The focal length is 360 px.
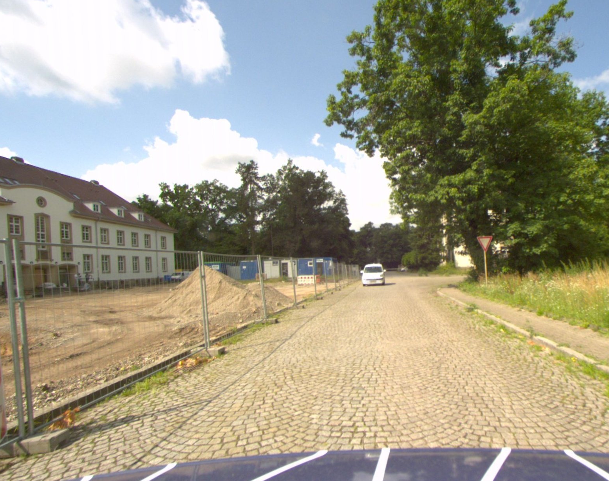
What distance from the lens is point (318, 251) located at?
79480 mm

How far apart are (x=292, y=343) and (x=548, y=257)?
54.0ft

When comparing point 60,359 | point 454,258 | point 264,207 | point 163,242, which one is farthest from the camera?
point 264,207

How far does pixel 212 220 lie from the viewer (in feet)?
283

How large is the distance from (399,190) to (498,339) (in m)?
13.9

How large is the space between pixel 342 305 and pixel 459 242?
24.5 ft

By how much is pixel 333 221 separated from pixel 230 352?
6806 cm

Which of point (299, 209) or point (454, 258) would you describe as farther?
point (299, 209)

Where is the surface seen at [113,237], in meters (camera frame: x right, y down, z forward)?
(-25.73, -0.09, 58.27)

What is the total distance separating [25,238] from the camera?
46206 mm

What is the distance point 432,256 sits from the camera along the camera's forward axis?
53.8 meters

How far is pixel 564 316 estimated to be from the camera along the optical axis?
7291mm

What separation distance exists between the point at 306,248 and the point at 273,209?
10454 mm

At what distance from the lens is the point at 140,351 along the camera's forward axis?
979 cm

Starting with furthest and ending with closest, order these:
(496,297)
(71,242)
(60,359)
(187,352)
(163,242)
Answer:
(163,242)
(71,242)
(496,297)
(60,359)
(187,352)

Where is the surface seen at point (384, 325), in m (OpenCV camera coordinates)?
(2.23, 2.30, 9.38)

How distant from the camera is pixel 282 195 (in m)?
70.5

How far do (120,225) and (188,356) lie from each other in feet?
189

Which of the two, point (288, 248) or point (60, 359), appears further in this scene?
point (288, 248)

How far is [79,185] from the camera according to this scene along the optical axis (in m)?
62.6

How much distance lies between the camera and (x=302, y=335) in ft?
29.4

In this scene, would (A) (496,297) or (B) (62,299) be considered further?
(B) (62,299)

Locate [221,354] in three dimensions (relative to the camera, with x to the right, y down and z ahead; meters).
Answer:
(-1.58, 2.32, 7.63)
